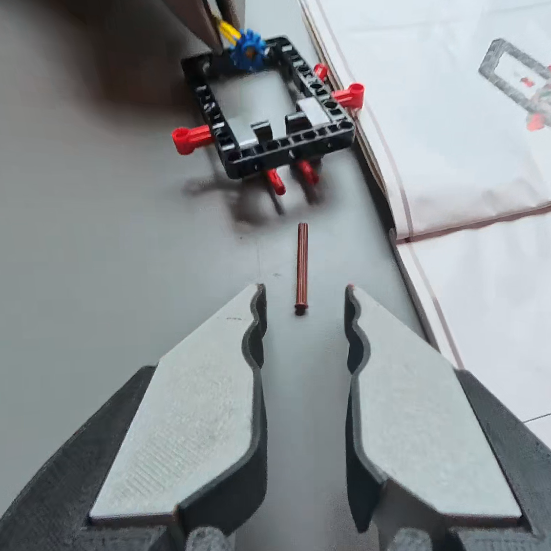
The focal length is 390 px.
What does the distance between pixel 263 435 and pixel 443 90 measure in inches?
7.89

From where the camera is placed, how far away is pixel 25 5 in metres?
0.245

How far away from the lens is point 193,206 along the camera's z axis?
18.6 centimetres

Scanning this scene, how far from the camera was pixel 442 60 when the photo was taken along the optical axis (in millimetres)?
217

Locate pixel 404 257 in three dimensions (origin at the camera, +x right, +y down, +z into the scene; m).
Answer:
(0.056, -0.007, 0.168)

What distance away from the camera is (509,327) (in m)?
0.152

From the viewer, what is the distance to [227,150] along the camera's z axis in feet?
0.552

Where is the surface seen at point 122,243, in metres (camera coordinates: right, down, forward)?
(-0.065, -0.012, 0.180)

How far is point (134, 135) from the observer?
0.205m

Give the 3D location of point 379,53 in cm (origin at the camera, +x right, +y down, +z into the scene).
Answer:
(5.6, -11.3, 22.0)

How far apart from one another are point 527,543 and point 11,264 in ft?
0.649

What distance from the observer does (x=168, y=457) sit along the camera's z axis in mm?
70

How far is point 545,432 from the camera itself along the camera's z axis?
0.438ft

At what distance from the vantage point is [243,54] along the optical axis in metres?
0.163

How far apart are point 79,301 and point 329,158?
0.128 m
